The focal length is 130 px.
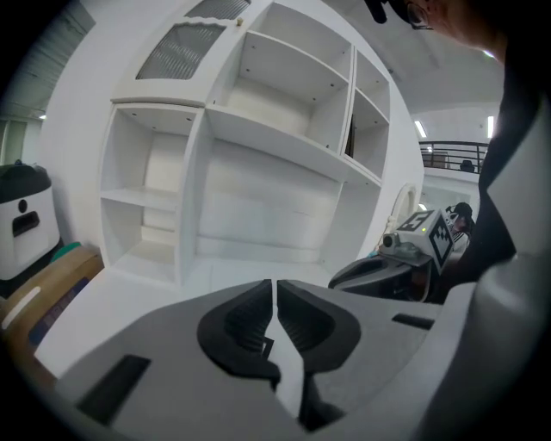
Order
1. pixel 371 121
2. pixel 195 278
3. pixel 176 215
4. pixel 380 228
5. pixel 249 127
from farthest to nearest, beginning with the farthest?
pixel 380 228, pixel 371 121, pixel 195 278, pixel 249 127, pixel 176 215

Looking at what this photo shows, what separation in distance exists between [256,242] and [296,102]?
730 millimetres

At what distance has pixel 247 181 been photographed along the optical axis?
0.558 meters

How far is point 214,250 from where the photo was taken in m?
0.574

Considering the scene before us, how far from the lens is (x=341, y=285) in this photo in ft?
0.441

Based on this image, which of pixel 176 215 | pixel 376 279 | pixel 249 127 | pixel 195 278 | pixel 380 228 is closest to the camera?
pixel 376 279

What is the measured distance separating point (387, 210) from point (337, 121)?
1.073 m

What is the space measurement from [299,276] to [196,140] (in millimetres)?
656

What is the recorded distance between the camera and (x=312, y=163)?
20.37 inches

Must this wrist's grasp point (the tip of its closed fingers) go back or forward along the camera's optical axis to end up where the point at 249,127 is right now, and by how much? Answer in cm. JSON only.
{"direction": "forward", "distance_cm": 21.2}

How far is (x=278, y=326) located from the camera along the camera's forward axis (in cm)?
31.0

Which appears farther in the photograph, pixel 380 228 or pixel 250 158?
pixel 380 228

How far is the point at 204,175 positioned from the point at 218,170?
7.0 cm

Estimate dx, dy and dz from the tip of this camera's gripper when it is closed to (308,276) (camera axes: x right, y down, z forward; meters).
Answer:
(0.161, 0.234, 0.505)

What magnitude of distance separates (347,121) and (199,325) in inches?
22.26

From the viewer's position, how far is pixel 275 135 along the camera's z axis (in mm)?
343

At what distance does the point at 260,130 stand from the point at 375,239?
1.295m

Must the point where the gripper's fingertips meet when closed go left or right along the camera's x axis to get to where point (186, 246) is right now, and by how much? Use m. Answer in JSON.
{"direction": "left", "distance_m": 0.296}

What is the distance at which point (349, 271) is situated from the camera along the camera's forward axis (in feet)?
0.523

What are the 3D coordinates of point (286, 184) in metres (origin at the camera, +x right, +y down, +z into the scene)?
(0.054, -0.167, 0.616)

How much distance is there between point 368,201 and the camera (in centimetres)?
54.7

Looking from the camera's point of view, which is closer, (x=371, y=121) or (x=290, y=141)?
(x=290, y=141)

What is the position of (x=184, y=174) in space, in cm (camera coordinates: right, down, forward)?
(-21.6, -10.7, 26.6)

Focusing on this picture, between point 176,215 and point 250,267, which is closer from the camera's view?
point 176,215

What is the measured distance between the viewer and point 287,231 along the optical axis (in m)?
0.682

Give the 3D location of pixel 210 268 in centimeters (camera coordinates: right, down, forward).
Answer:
(-26.4, 20.1, 48.2)

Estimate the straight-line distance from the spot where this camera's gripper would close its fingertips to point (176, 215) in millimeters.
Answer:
317
